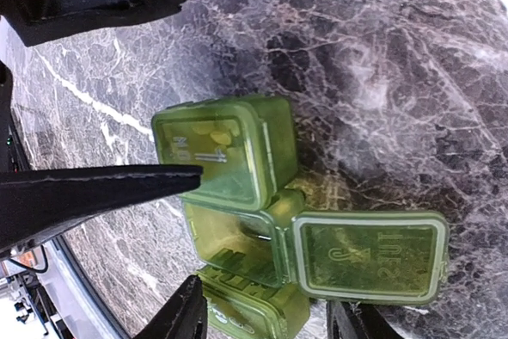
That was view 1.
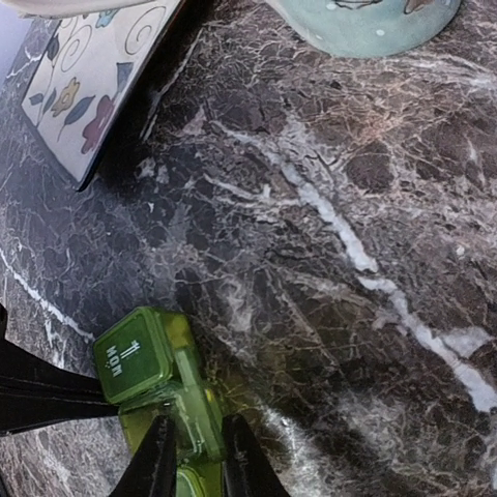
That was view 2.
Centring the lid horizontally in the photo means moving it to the right.
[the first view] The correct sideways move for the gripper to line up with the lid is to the right.
